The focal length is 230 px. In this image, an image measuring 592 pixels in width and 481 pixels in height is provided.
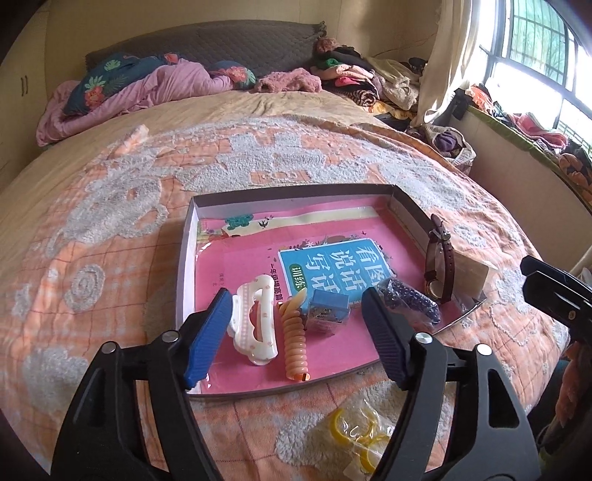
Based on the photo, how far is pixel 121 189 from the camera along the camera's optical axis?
327mm

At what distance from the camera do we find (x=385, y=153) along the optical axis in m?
0.548

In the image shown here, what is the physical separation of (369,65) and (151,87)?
61.83 inches

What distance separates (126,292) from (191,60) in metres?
1.918

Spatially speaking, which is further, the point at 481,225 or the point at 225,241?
the point at 481,225

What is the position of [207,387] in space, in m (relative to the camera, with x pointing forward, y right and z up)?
(0.143, -0.070, -0.121)

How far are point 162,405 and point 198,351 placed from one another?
0.029 meters

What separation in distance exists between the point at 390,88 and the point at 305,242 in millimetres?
1644

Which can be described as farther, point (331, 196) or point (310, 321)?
point (331, 196)

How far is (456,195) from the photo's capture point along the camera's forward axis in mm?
418

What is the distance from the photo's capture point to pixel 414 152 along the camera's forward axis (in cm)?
57.0

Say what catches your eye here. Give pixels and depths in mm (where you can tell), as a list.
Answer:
- shallow box (187, 236): 223 mm
- blue case (328, 309): 165 mm
- orange spiral tie (294, 340)

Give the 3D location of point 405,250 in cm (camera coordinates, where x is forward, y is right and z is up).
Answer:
(27.7, 14.4, -1.9)

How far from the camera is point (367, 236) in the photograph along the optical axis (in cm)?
28.9

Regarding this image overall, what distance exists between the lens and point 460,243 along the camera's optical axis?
0.297 meters

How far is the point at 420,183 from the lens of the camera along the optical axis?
44.4 cm

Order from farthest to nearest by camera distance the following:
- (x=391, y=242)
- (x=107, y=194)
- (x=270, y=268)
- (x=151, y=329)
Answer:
1. (x=107, y=194)
2. (x=391, y=242)
3. (x=270, y=268)
4. (x=151, y=329)

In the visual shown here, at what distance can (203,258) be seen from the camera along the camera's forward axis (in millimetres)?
239
